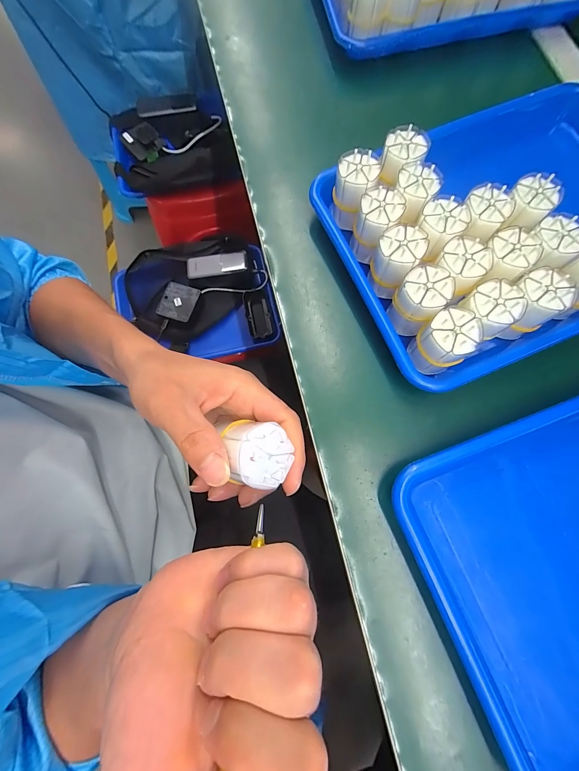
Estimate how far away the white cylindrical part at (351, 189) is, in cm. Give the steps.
Edge pixels: (361, 148), (347, 230)
Real span ≈ 7.9 cm
Span in the image = √((361 - 347)² + (230 - 148)²) = 83 px
Focal length ≈ 310 px
Distance = focal length × real span / span in the image = 310 × 7.9 / 83 = 29.5 cm
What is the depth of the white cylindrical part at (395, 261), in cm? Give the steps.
Edge pixels: (421, 230), (373, 290)
Real span ≈ 6.8 cm
Span in the image = √((421 - 373)² + (290 - 230)²) = 77 px
Distance = focal length × real span / span in the image = 310 × 6.8 / 77 = 27.4 cm
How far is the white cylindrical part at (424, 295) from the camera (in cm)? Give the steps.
Edge pixels: (393, 327), (448, 272)
Real span ≈ 6.6 cm
Span in the image = √((448 - 393)² + (327 - 272)²) = 78 px
Distance = focal length × real span / span in the image = 310 × 6.6 / 78 = 26.2 cm
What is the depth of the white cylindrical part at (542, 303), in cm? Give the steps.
Edge pixels: (498, 335), (576, 293)
Real span ≈ 7.4 cm
Span in the image = √((576 - 498)² + (335 - 293)²) = 89 px
Distance = focal length × real span / span in the image = 310 × 7.4 / 89 = 25.8 cm
